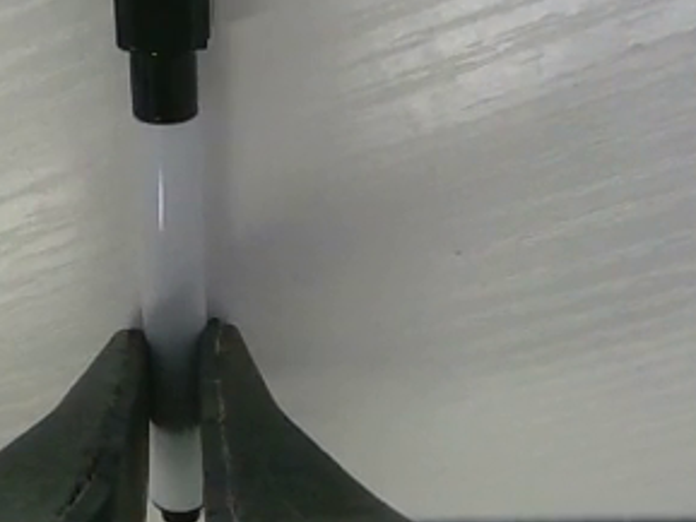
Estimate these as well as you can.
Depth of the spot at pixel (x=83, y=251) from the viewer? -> 14 centimeters
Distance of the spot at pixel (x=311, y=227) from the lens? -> 14 centimeters
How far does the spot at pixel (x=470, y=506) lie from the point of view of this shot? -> 17 centimeters
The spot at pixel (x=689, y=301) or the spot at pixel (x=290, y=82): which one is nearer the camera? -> the spot at pixel (x=290, y=82)
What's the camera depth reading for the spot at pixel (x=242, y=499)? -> 8 centimeters
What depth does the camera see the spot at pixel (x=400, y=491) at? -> 17 centimeters
